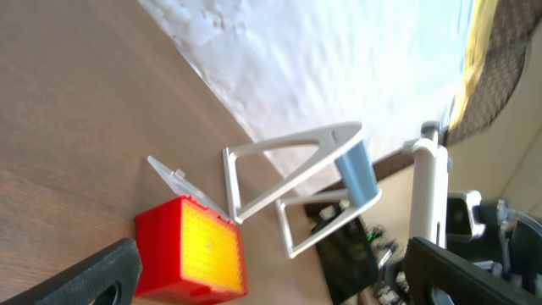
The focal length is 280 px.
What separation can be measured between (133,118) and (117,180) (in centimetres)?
9.9

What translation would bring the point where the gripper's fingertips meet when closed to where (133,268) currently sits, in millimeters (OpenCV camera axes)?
(-47, 5, 0)

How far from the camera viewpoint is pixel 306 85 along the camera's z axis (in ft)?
2.407

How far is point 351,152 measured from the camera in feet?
1.658

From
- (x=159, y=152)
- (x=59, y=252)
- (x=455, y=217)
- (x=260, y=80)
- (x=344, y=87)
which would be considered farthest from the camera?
(x=344, y=87)

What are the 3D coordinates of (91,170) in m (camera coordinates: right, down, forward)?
(-0.167, 0.016, 0.262)

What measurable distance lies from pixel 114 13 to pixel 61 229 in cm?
33.6

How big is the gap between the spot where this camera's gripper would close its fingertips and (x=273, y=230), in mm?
616

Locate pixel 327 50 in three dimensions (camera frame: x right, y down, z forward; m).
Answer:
(0.152, -0.251, 0.667)

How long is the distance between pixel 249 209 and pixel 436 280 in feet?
1.400

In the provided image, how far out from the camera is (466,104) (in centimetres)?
95.6

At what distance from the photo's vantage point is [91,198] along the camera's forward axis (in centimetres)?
25.1

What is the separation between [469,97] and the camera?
36.51 inches

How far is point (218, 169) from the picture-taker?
1.742 feet

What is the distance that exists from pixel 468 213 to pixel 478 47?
755 millimetres

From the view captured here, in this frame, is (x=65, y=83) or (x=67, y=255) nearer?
(x=67, y=255)

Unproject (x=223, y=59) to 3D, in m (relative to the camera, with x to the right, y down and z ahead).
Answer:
(-0.093, -0.214, 0.626)

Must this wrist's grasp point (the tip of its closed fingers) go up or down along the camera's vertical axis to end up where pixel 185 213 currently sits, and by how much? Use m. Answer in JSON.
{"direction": "down", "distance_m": 0.024}

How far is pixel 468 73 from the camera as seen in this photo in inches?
33.10

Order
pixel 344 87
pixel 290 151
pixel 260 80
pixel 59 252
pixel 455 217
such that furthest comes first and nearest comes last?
pixel 290 151, pixel 344 87, pixel 260 80, pixel 455 217, pixel 59 252

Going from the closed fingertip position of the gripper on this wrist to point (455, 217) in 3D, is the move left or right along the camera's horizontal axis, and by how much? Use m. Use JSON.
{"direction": "right", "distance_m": 0.188}

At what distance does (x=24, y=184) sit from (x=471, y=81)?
110.7cm

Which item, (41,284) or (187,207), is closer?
(41,284)

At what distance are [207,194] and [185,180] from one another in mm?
64

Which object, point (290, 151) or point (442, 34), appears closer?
point (442, 34)

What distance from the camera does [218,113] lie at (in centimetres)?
65.4

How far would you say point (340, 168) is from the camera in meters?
0.518
